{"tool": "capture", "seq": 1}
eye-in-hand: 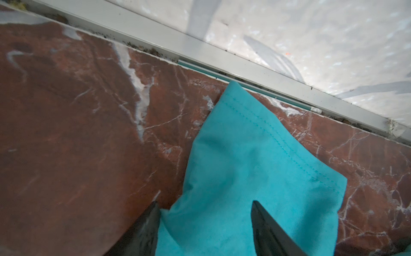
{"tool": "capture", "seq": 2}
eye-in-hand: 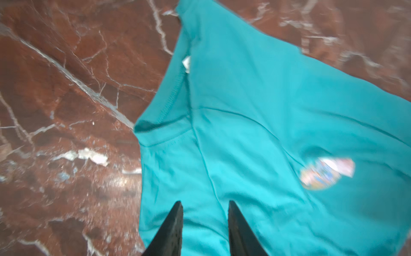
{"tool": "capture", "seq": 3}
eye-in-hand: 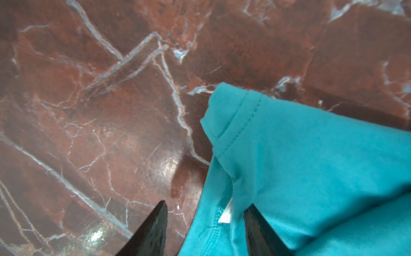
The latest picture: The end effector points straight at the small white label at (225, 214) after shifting 1.5 centimeters right and 0.4 centimeters down.
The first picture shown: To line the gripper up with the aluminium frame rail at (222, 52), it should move 2.0 centimeters right and 8.6 centimeters up.
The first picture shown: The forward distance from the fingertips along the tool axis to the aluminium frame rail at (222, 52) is 10.0 centimeters.
